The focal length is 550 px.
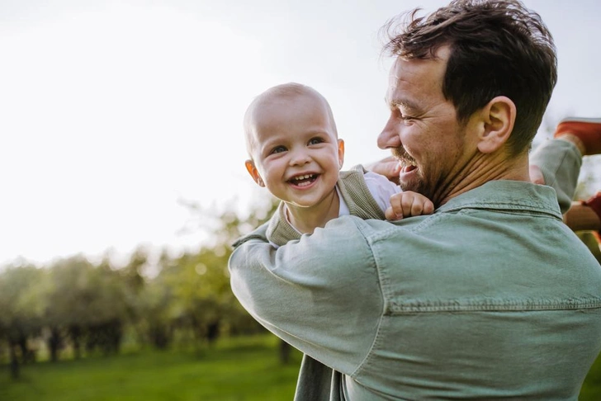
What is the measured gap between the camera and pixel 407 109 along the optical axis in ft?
6.70

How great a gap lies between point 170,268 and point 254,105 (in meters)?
52.3

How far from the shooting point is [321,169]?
2316 millimetres

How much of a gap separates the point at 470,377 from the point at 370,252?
0.47 metres

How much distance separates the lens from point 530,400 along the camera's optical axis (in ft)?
5.47

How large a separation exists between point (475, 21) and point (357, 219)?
0.83m

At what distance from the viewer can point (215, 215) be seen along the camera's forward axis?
22719 mm

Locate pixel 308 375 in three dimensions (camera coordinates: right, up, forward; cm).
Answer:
(3, -67, 212)

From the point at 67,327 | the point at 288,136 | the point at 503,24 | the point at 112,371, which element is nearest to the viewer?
the point at 503,24

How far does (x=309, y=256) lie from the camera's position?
5.33 feet

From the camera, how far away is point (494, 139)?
193 cm

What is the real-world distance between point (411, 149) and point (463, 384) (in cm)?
86

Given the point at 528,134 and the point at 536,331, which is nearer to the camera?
the point at 536,331

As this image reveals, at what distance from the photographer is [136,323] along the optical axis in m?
47.4

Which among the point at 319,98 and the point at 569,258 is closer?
the point at 569,258

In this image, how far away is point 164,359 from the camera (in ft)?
129

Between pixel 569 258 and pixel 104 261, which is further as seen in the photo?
pixel 104 261

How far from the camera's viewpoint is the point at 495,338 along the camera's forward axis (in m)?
1.60

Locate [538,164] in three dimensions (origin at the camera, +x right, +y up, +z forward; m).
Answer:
(1.21, 0.18, 2.80)

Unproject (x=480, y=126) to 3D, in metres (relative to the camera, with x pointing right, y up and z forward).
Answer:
(0.63, 0.26, 1.95)

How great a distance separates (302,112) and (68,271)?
43692 mm

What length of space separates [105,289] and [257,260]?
146 ft

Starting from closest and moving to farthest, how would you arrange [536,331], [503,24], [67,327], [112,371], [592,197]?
[536,331], [503,24], [592,197], [112,371], [67,327]
